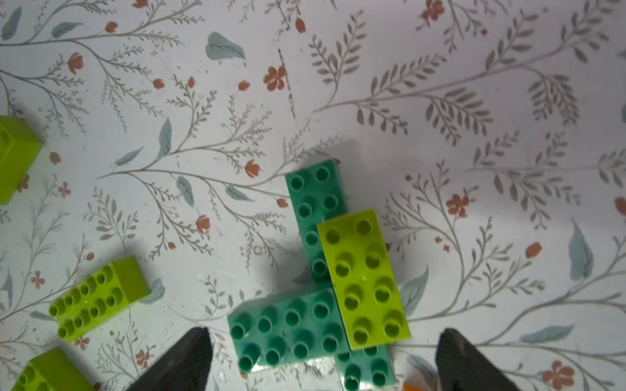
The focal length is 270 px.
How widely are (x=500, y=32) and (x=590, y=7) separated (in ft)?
0.158

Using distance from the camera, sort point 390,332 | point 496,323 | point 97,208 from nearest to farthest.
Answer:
point 390,332, point 496,323, point 97,208

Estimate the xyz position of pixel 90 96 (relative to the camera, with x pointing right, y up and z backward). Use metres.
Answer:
(-0.180, 0.075, -0.227)

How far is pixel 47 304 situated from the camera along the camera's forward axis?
0.790 feet

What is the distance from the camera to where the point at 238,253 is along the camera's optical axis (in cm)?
19.9

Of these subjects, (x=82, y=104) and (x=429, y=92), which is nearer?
(x=429, y=92)

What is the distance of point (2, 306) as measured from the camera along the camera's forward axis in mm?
253

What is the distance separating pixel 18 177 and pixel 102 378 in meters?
0.172

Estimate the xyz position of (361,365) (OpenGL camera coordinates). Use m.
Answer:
(0.029, -0.094, -0.161)

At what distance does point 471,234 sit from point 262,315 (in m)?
0.131

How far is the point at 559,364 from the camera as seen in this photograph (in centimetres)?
15.3

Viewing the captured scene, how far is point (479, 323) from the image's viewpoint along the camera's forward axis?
0.163m

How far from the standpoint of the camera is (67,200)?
234 mm

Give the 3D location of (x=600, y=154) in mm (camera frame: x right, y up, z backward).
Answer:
(164, 22, -147)

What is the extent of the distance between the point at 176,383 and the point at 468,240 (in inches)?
6.31

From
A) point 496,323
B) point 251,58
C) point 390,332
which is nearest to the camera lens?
point 390,332

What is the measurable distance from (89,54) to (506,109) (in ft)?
1.021

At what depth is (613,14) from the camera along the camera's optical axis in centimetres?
14.5

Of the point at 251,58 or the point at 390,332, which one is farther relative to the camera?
the point at 251,58

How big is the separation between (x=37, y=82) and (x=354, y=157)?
0.908 ft

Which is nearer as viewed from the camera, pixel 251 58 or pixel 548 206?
pixel 548 206

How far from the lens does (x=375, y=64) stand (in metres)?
0.175

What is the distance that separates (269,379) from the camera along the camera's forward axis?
0.642 ft
